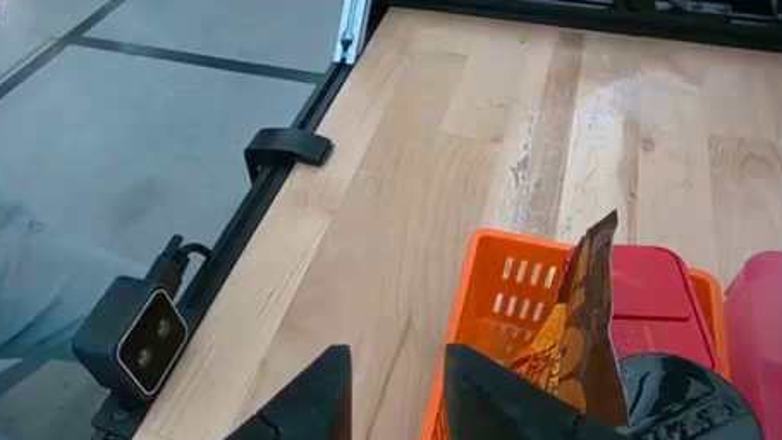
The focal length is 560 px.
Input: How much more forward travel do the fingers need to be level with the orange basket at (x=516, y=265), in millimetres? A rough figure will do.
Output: approx. 160 mm
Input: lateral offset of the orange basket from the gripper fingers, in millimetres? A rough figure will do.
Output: right: 74 mm
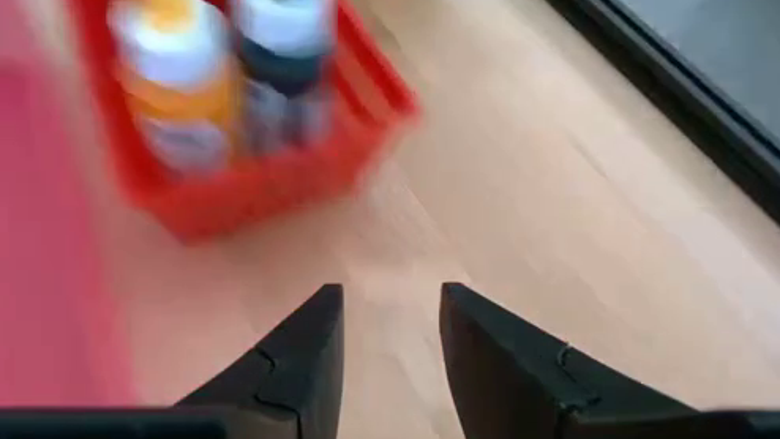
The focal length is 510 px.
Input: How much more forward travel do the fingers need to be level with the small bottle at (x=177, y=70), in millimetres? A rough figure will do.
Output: approx. 60 mm
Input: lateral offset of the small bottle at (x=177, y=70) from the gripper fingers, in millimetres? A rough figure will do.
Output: left: 59 mm
